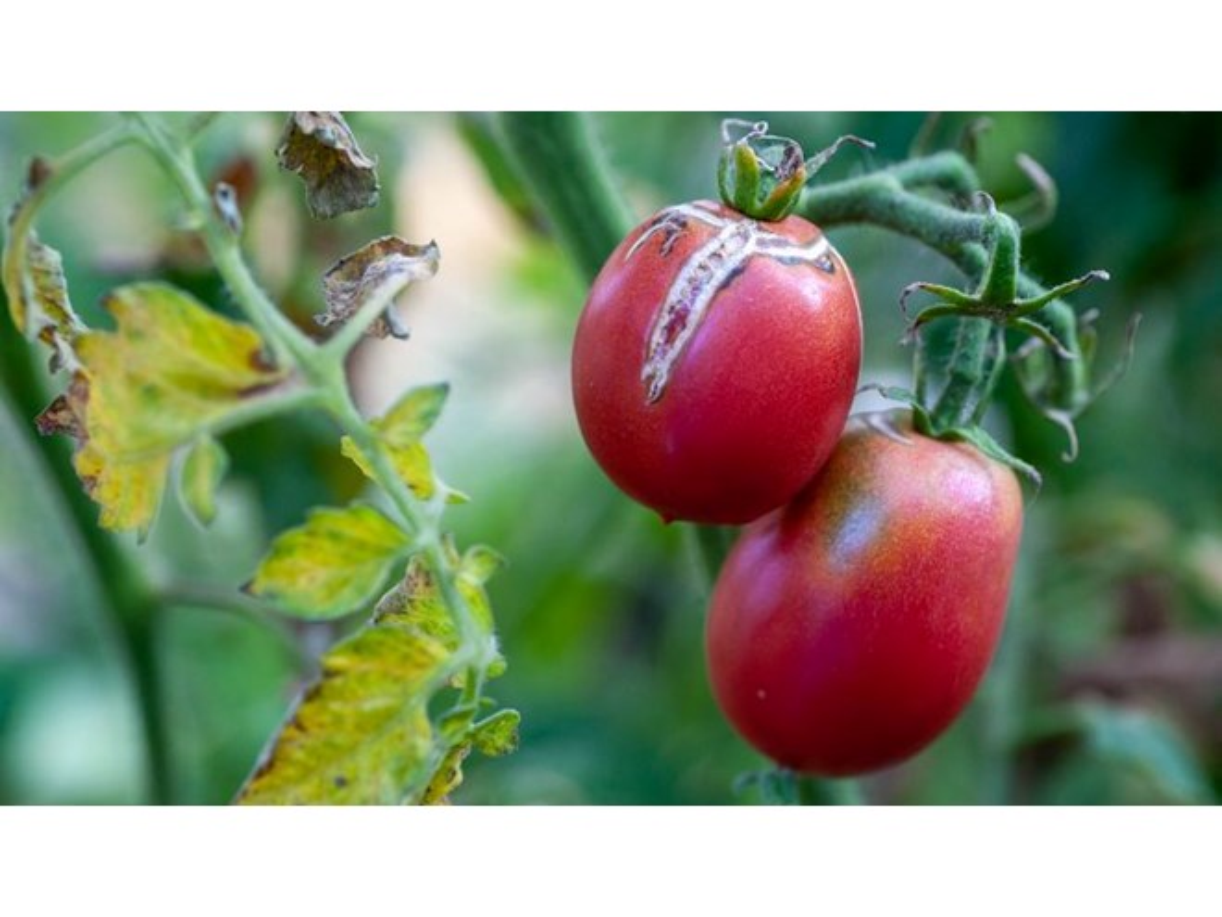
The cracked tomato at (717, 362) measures 5.2 cm across.
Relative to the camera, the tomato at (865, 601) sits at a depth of 51.3 cm.
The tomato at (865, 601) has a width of 5.5 cm.
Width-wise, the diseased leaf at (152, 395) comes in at 3.6 cm.
